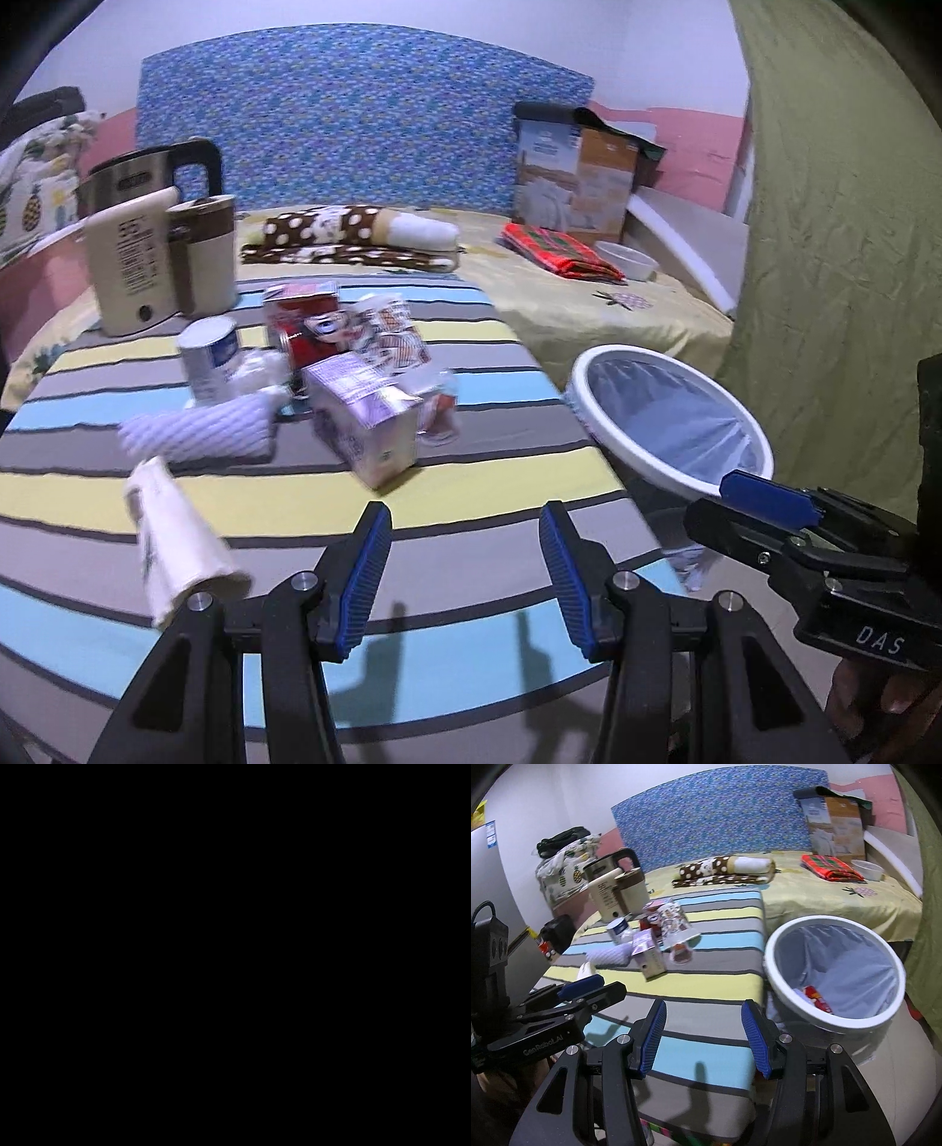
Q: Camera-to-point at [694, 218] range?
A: 41 in.
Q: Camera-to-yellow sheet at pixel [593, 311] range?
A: 29 in.
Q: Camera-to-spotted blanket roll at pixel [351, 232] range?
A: 29 in.
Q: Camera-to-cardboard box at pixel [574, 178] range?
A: 43 in.
